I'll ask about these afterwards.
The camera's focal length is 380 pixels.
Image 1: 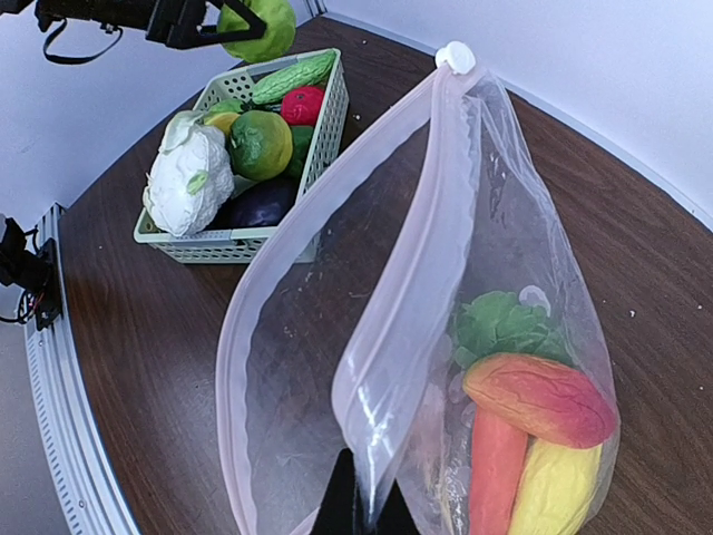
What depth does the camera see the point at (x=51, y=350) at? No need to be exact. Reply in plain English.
It's roughly 0.44 metres from the lens.
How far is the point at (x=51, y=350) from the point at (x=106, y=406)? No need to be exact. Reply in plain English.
~0.18 metres
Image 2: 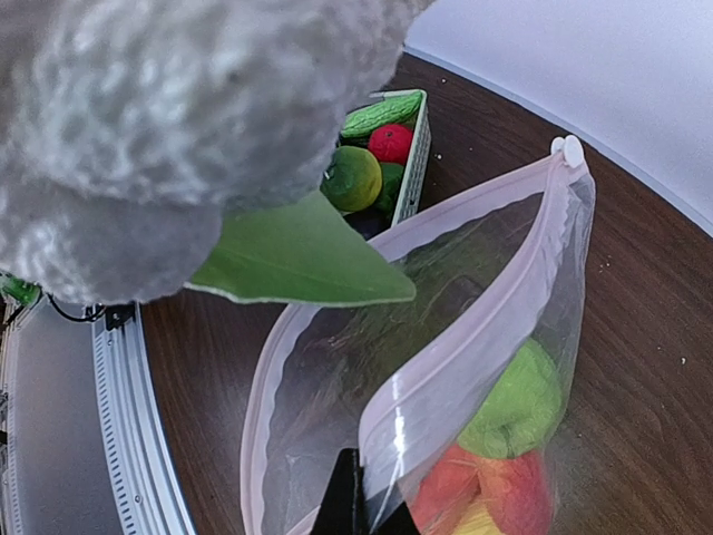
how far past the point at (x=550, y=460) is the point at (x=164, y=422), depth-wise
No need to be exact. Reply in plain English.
Estimated 0.15 metres.
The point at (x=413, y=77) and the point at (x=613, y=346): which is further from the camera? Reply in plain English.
The point at (x=413, y=77) is farther.
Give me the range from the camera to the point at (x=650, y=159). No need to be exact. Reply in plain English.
The camera is 0.39 metres from the point at (x=650, y=159).
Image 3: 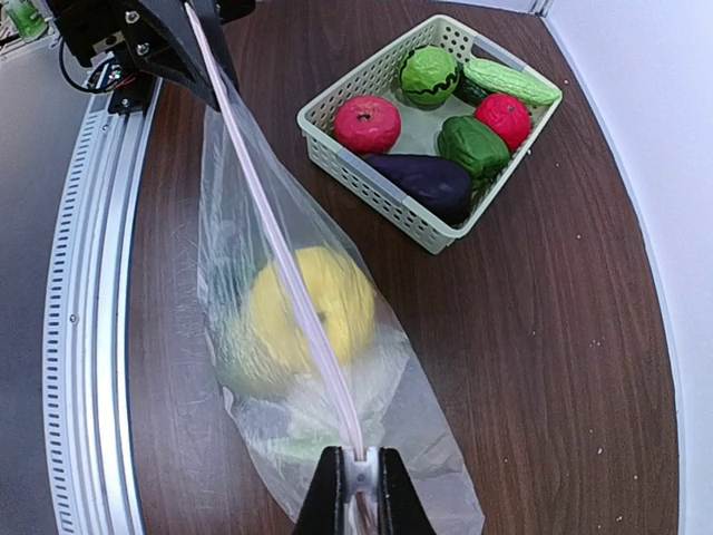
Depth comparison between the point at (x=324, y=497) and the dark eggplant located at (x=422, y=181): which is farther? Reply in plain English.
Looks like the dark eggplant located at (x=422, y=181).
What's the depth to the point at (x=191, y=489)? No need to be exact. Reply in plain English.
Looks like 0.32 metres.
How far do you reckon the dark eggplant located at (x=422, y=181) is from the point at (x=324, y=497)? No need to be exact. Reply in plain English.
They're about 0.34 metres apart.
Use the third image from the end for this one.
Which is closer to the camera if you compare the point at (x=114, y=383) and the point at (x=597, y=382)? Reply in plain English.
The point at (x=597, y=382), by the look of it.
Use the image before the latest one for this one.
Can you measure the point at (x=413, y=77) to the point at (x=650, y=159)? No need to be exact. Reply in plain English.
It comes to 0.45 metres.
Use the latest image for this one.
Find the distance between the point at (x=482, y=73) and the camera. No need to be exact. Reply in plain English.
Estimated at 0.43 metres.
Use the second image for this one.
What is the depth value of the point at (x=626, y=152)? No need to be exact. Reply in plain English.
Its depth is about 0.42 metres.
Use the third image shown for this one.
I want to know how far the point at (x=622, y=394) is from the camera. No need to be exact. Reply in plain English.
Roughly 0.39 metres.
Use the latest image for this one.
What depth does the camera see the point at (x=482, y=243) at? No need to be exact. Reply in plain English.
Maybe 0.43 metres.
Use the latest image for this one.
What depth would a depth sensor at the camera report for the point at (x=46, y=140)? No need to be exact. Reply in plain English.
Looks like 0.42 metres.
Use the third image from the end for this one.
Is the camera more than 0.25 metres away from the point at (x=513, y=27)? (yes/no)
yes
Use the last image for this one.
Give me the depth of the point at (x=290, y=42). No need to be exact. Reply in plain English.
Its depth is about 0.51 metres.
